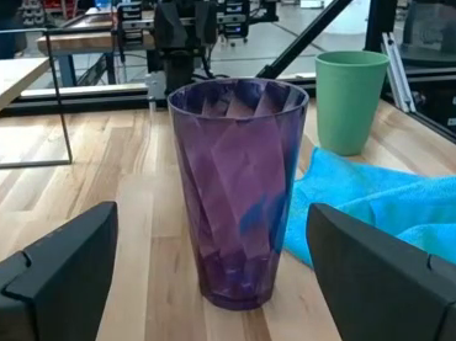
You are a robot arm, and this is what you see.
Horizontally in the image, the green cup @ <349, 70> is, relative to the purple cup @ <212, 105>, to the right.
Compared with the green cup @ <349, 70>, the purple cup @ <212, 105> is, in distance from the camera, closer.
